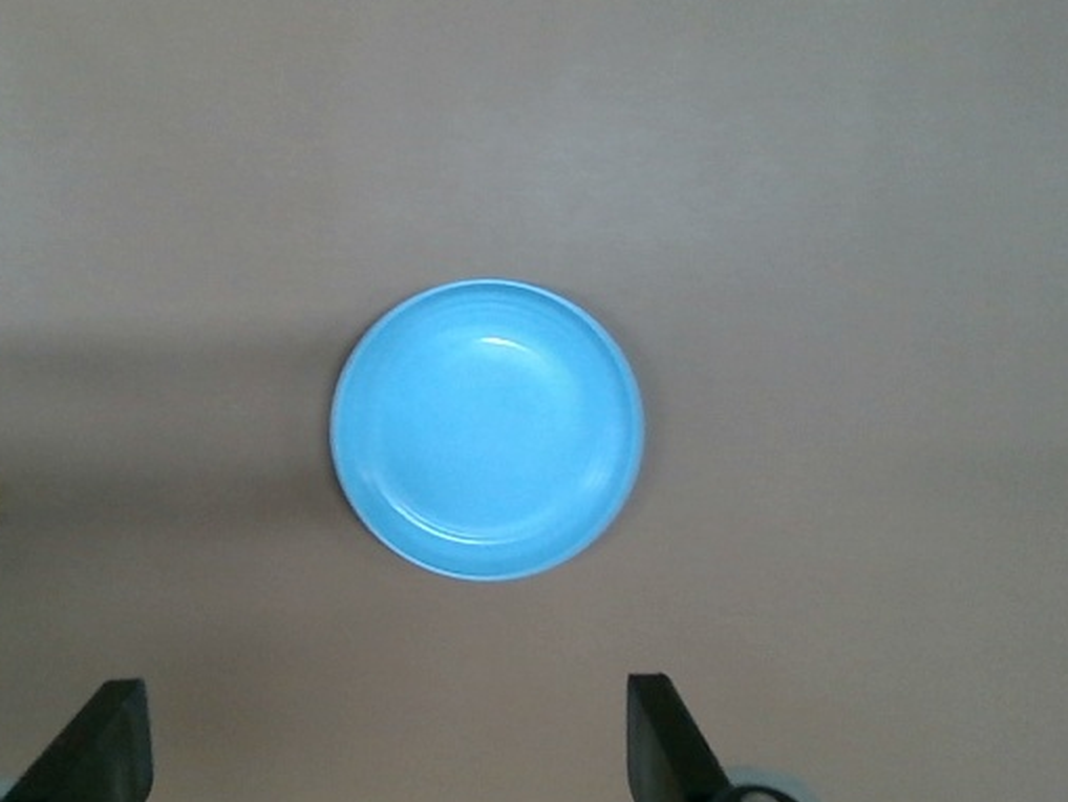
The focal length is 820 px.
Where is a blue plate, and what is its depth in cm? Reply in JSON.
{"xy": [487, 414], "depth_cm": 54.0}
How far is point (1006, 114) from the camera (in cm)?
50.7
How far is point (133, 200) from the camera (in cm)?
52.3
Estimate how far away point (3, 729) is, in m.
0.59
